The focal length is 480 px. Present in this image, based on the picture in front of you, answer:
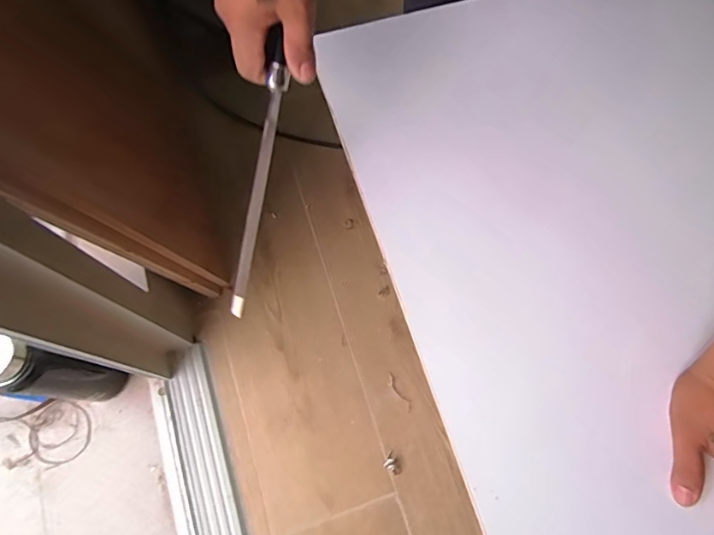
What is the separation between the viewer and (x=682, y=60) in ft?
2.12

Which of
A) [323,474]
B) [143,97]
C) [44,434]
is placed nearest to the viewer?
[323,474]

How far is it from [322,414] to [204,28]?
0.81 metres

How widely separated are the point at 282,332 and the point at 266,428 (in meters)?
0.16

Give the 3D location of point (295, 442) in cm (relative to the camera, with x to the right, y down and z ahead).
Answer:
(-9.9, 28.7, 79.9)

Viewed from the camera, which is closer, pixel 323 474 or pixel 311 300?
pixel 323 474

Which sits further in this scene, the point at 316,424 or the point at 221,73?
the point at 221,73

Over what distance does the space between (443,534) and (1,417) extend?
0.76 meters

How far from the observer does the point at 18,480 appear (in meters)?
0.84

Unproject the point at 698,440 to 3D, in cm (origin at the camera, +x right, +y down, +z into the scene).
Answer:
(28.0, 14.2, 36.7)

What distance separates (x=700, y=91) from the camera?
25.08 inches

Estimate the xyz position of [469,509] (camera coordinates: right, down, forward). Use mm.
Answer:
(170, 368, 712)

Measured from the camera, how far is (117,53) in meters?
0.93

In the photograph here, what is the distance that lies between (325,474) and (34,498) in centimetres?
47.9

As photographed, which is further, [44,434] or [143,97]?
[143,97]

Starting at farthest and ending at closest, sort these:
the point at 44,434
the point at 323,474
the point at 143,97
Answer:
1. the point at 143,97
2. the point at 44,434
3. the point at 323,474

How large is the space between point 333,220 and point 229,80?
1.380 ft

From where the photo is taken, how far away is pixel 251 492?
77.2 centimetres

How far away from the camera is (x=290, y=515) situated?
0.76m

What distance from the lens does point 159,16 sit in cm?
96.2

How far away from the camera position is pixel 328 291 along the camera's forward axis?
2.924 feet

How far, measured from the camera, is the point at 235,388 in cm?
82.5

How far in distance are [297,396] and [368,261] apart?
0.27 m
